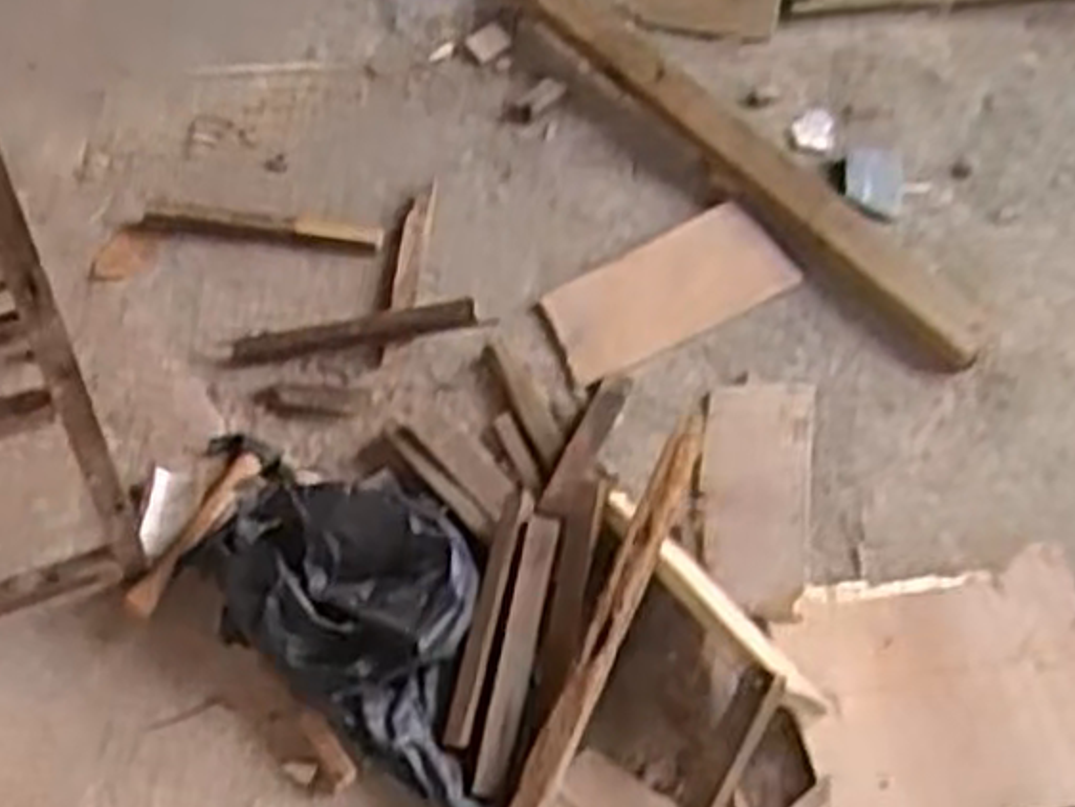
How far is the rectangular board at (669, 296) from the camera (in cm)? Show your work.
Endpoints: (556, 348), (774, 240)
Actual size ≈ 27.4 cm
Size in pixels = √((774 − 556)² + (348 − 240)²) = 243 px
Focal length ≈ 1390 px
Distance from the camera = focal length × actual size / size in pixels = 1390 × 27.4 / 243 = 156.7 cm
